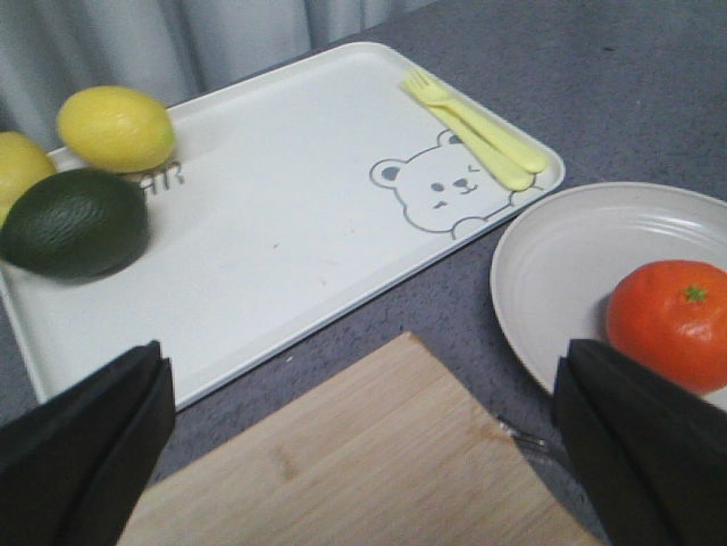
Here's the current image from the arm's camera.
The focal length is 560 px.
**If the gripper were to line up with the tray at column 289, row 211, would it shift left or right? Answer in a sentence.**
Horizontally, the tray at column 289, row 211 is offset from the gripper to the left.

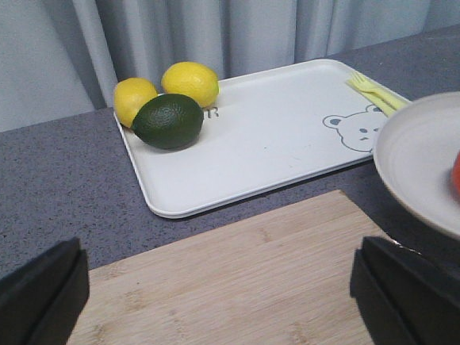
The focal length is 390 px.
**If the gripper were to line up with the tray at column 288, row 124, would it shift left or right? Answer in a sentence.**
Horizontally, the tray at column 288, row 124 is offset from the gripper to the right.

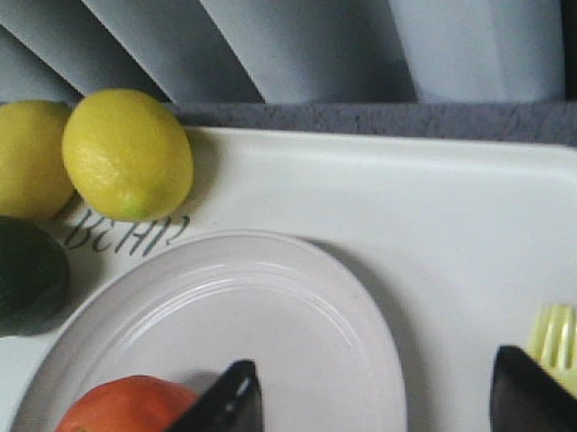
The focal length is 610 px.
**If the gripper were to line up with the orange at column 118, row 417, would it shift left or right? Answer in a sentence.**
Horizontally, the orange at column 118, row 417 is offset from the gripper to the left.

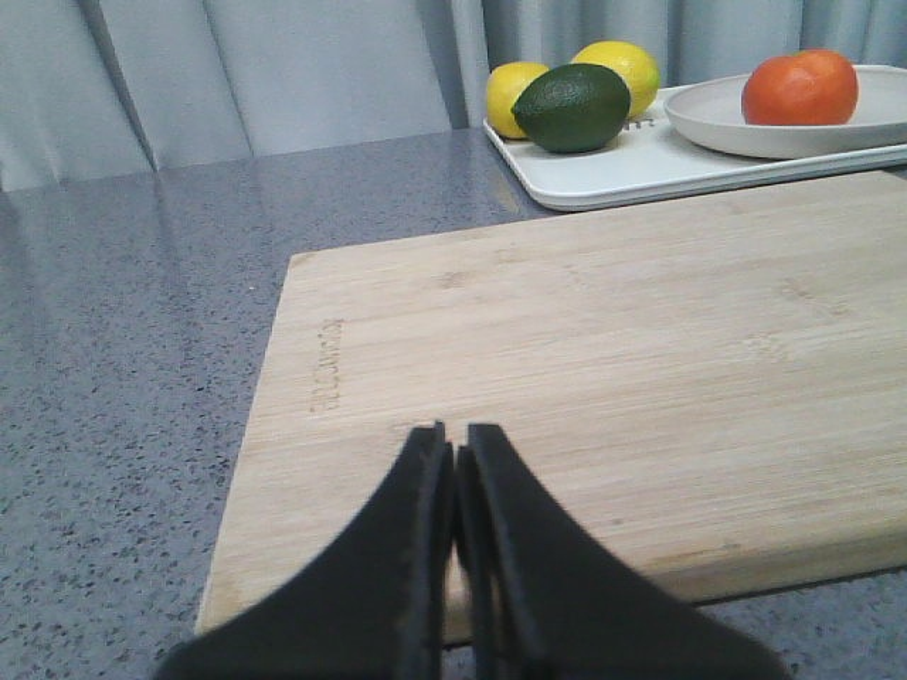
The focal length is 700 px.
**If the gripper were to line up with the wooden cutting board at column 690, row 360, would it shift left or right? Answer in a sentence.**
Horizontally, the wooden cutting board at column 690, row 360 is offset from the gripper to the right.

